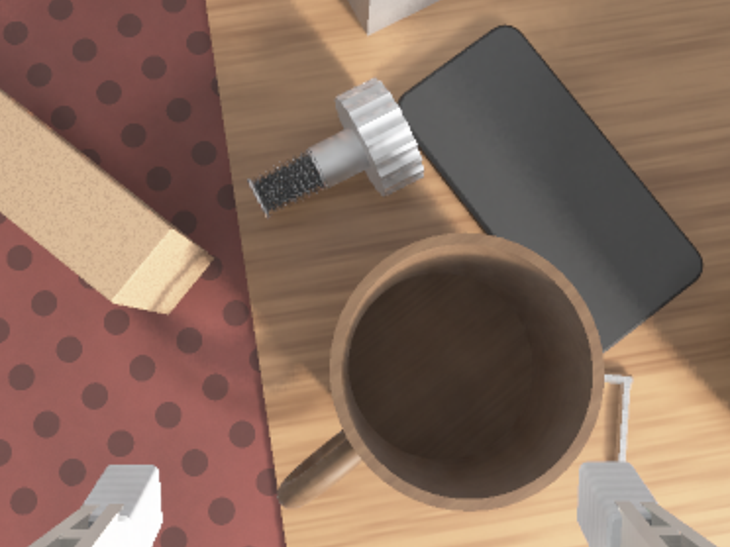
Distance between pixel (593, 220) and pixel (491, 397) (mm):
91
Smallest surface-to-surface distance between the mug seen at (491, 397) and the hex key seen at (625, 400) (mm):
24
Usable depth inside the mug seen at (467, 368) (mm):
80
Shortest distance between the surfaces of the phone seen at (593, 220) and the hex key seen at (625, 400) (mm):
7
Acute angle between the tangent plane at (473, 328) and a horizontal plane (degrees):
0
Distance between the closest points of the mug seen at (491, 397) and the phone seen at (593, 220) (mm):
8
